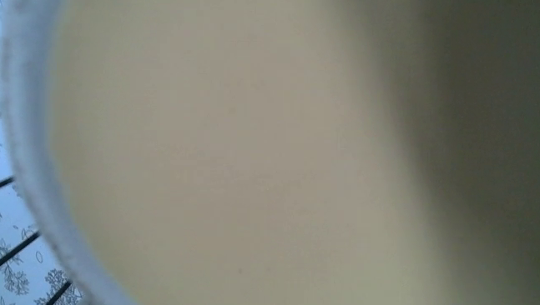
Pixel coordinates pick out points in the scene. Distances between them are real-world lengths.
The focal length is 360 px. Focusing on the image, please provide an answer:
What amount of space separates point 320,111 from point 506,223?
56 millimetres

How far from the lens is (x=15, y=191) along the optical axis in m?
0.213

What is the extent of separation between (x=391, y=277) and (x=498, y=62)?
6.0cm

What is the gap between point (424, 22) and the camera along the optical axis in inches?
3.63

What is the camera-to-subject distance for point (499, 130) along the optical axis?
93 millimetres

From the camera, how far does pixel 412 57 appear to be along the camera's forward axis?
92 mm

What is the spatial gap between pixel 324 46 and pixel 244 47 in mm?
20

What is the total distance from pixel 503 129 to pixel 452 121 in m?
0.013

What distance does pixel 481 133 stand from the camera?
94 mm

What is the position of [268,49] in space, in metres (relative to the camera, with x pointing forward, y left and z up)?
(0.085, 0.001, 0.025)

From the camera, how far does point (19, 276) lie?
0.226 meters

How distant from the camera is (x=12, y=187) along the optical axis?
0.697 feet

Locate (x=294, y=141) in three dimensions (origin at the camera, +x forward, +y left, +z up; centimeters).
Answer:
(8.7, -0.6, 0.3)

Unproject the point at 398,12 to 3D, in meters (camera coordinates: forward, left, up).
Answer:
(0.092, -0.032, 0.035)

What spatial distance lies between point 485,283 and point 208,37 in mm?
92

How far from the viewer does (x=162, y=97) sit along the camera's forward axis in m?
0.084

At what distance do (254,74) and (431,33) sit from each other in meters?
0.047

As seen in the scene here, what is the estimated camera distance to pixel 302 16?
0.086m
